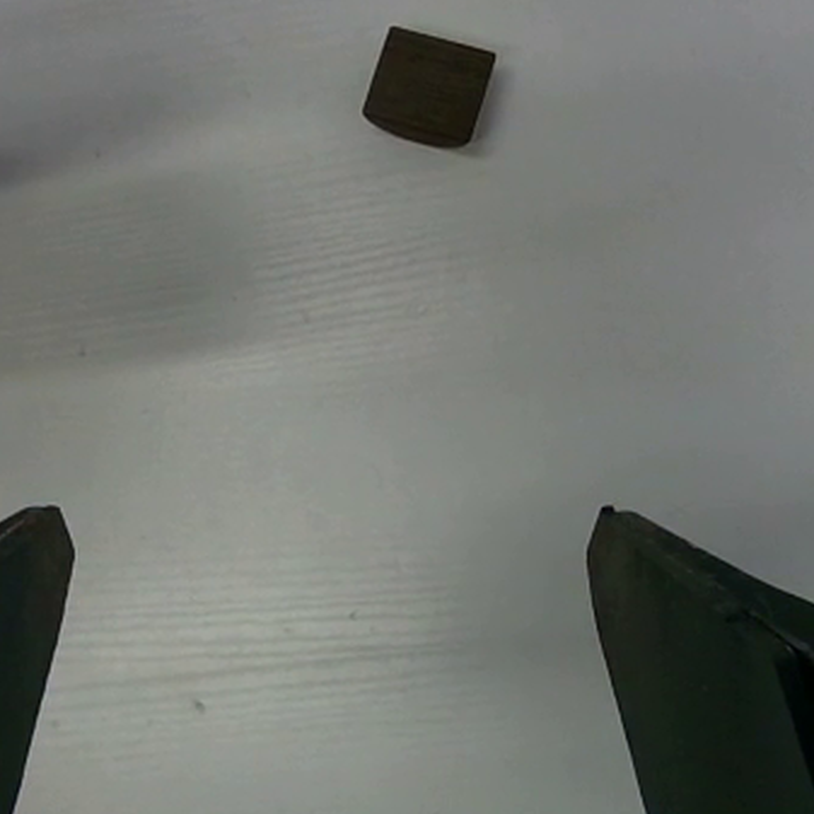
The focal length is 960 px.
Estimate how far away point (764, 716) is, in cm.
8.7
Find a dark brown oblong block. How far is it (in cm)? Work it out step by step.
Location: (431, 80)
Endpoints: (376, 74), (482, 105)
Span in pixels = √((482 - 376)² + (105 - 74)²) = 110 px
Real span ≈ 3.5 cm
Distance from the camera = focal length × real span / span in pixels = 960 × 3.5 / 110 = 30.5 cm
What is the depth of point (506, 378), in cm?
31.2
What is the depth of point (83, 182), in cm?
33.0
